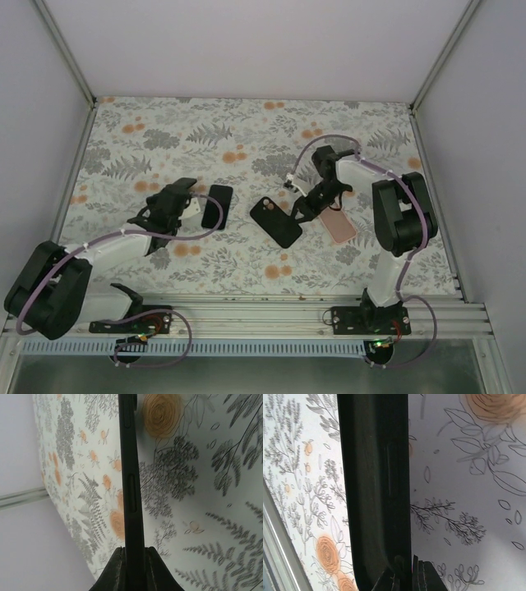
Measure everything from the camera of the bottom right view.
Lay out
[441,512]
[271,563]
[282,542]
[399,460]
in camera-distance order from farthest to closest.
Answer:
[271,563] → [282,542] → [441,512] → [399,460]

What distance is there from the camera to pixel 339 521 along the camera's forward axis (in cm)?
19.5

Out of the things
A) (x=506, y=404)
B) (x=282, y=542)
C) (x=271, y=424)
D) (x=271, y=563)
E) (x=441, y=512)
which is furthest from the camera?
(x=271, y=563)

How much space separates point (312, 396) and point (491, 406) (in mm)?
160

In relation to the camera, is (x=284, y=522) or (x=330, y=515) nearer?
(x=330, y=515)

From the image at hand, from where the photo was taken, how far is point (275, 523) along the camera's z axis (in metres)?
0.289

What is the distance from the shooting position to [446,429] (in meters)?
0.119

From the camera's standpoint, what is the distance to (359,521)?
14.2 cm

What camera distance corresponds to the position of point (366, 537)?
0.457 ft

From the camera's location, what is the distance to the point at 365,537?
14.0cm

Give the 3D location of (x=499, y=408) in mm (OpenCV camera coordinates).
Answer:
(50, -41, 101)

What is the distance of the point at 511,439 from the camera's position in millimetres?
99

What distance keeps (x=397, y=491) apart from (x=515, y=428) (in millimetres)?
68

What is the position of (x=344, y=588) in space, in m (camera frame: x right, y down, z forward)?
(-0.048, 0.092, 0.203)

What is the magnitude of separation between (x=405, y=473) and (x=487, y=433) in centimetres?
6.1

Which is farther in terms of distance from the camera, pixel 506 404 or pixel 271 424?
pixel 271 424

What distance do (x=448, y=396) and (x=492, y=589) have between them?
109 mm

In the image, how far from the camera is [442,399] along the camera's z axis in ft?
0.389

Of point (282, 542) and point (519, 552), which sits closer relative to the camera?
point (519, 552)

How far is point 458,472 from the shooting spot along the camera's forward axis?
0.118m

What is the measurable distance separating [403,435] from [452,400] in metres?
0.064

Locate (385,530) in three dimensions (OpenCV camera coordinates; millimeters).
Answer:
(-3, 13, 71)

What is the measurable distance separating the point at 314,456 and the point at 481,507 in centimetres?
16.2
